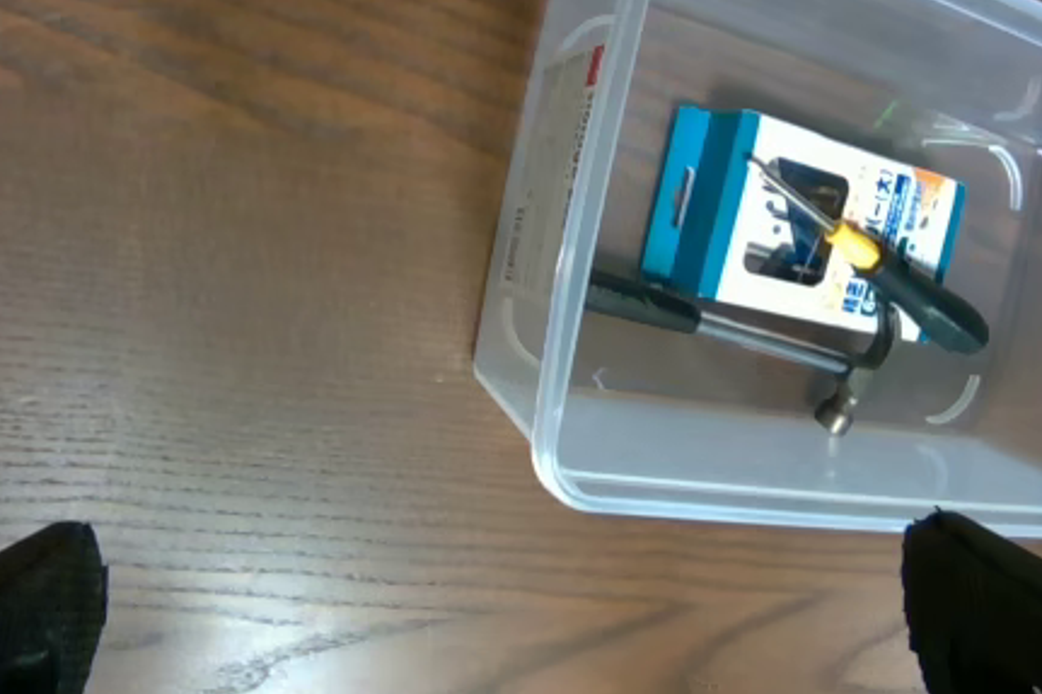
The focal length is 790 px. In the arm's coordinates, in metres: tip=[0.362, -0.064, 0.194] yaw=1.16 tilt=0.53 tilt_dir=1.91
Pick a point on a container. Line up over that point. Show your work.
Container: pixel (753, 6)
Going straight down, the gripper lands at: (305, 312)
Offset right in the picture ≈ 0.175 m
Offset up in the picture ≈ 0.120 m
Picture right, in the arm's axes = (cos(yaw), sin(yaw)) = (cos(1.16), sin(1.16)) = (0.399, 0.917)
Picture up, in the arm's axes = (-sin(yaw), cos(yaw)) = (-0.917, 0.399)
Move = offset right × picture right + offset up × picture up = 0.175 × (0.399, 0.917) + 0.120 × (-0.917, 0.399) = (-0.040, 0.208) m
Goal = tip + move = (0.362, -0.064) + (-0.040, 0.208) = (0.322, 0.144) m
Distance to move = √((-0.040)² + 0.208²) = 0.212 m
Lined up already (within 0.02 m)? 0.212 ≥ 0.02, so no
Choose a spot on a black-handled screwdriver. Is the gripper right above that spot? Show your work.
Black-handled screwdriver: pixel (941, 310)
Going straight down, the gripper lands at: (305, 312)
Offset right in the picture ≈ 0.259 m
Offset up in the picture ≈ -0.005 m
Picture right, in the arm's axes = (cos(yaw), sin(yaw)) = (cos(1.16), sin(1.16)) = (0.399, 0.917)
Picture up, in the arm's axes = (-sin(yaw), cos(yaw)) = (-0.917, 0.399)
Move = offset right × picture right + offset up × picture up = 0.259 × (0.399, 0.917) + (-0.005) × (-0.917, 0.399) = (0.108, 0.236) m
Goal = tip + move = (0.362, -0.064) + (0.108, 0.236) = (0.470, 0.172) m
Distance to move = √(0.108² + 0.236²) = 0.260 m
Lined up (within 0.02 m)? 0.260 ≥ 0.02, so no
